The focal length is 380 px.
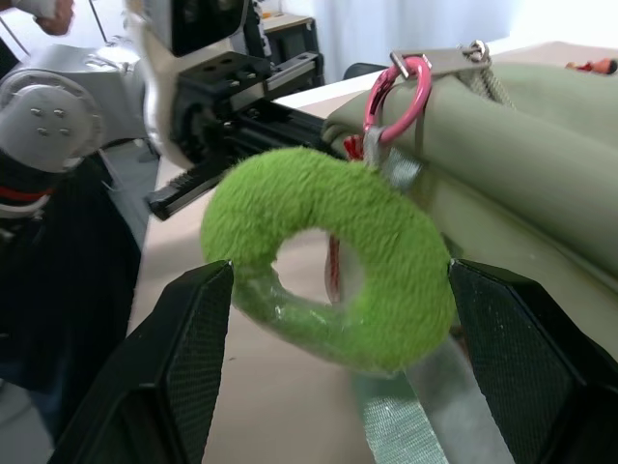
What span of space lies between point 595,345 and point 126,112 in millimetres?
238

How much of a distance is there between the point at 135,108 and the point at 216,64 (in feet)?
0.21

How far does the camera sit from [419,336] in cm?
10.6

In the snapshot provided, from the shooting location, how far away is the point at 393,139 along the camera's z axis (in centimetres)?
10.5

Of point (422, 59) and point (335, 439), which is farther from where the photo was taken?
point (335, 439)

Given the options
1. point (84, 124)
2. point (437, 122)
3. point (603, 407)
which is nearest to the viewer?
point (603, 407)

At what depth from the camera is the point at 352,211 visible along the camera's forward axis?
0.10 meters

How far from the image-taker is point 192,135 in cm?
18.6

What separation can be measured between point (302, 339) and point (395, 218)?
4.4 cm

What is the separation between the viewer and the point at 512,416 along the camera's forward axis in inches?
2.83

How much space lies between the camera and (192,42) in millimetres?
175

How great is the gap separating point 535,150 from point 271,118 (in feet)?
0.39

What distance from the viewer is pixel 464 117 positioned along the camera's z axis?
0.10 metres

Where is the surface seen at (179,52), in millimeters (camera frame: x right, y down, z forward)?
(-58, -83, 176)

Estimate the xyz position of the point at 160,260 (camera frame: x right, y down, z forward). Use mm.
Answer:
(-137, 27, 363)

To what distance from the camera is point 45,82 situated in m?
0.21

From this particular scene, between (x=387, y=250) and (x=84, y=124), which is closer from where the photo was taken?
(x=387, y=250)
